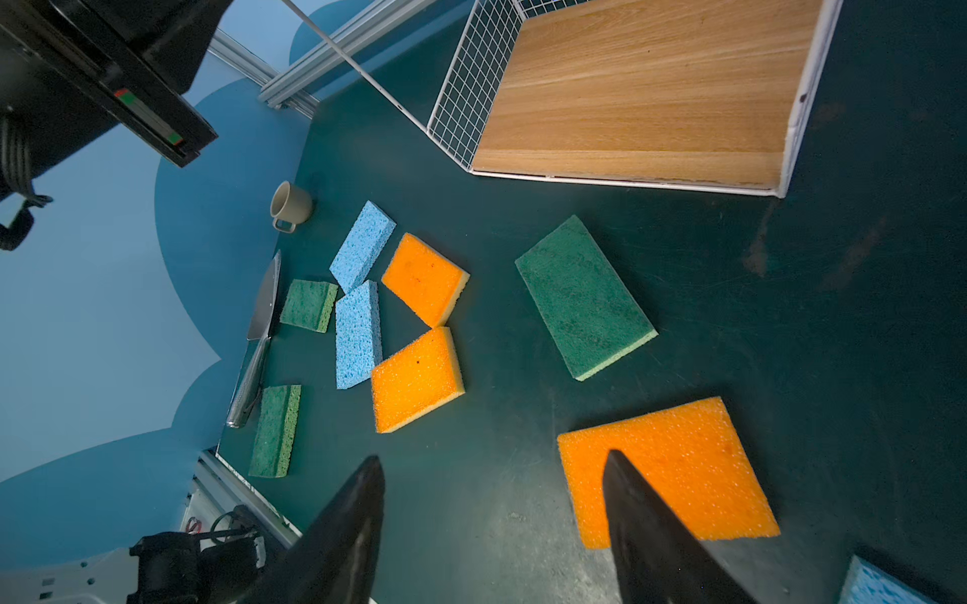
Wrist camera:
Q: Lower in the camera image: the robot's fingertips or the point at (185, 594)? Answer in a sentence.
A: In the camera image, the point at (185, 594) appears lower than the robot's fingertips.
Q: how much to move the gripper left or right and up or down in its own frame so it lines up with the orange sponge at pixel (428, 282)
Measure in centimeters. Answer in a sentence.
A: The sideways and vertical offset from the gripper's axis to the orange sponge at pixel (428, 282) is 7 centimeters left and 9 centimeters down.
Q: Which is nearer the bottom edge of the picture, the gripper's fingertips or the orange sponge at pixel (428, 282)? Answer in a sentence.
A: The gripper's fingertips are closer to the bottom edge than the orange sponge at pixel (428, 282).
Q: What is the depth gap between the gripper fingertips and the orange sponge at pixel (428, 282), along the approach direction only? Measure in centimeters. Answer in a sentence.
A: Moving straight along its axis, the tool tip reaches the level of the orange sponge at pixel (428, 282) after 29 centimeters.
